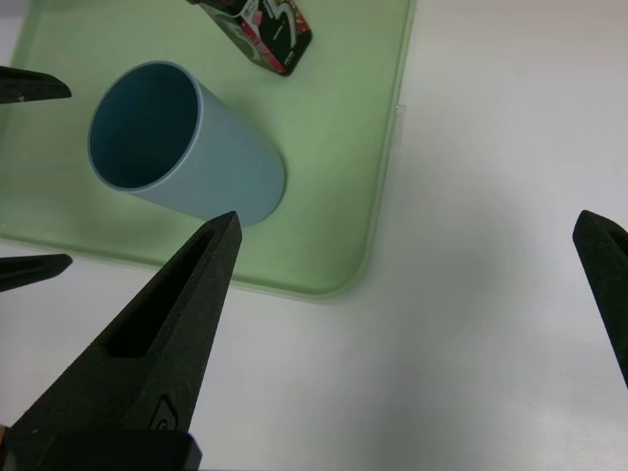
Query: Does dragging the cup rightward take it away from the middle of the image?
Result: no
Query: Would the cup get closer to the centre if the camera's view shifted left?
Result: yes
